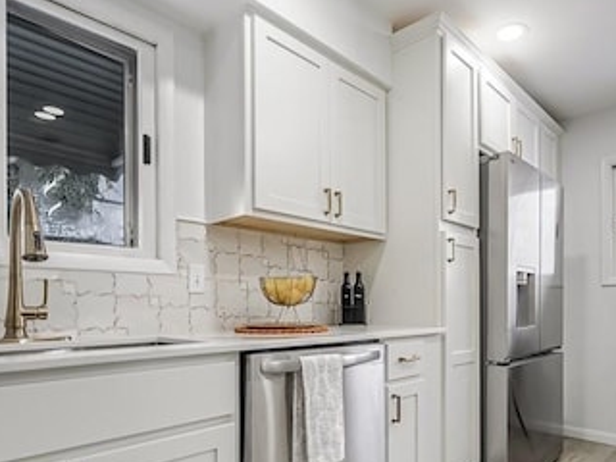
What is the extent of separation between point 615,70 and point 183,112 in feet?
8.68

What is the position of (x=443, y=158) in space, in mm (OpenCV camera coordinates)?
(699, -349, 2323)

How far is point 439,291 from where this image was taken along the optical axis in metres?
2.18

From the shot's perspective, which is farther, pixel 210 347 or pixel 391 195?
pixel 391 195

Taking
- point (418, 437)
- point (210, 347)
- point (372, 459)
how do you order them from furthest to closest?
point (418, 437) → point (372, 459) → point (210, 347)

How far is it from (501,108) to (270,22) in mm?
1529

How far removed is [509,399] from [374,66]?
1.88m

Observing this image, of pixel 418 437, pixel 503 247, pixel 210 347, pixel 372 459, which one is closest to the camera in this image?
pixel 210 347

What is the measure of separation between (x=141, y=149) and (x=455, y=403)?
6.05 ft

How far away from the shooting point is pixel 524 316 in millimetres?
2477

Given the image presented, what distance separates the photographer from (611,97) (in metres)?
3.24

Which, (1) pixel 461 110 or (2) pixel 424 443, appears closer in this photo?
(2) pixel 424 443

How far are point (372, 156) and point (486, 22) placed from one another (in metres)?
0.94

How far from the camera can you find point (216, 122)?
2097 millimetres

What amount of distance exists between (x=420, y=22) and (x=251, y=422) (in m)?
2.11

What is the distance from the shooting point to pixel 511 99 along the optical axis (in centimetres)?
291

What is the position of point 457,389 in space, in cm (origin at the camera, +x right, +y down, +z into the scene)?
(78, 82, 220)

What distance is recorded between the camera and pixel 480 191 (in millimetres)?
2556

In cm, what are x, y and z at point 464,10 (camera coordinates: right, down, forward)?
(82, -110, 245)

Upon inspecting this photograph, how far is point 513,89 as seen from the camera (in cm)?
295

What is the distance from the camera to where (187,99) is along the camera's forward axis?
2.13 meters

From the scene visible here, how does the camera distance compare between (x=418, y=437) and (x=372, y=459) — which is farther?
(x=418, y=437)

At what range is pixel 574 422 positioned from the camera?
3.20 metres
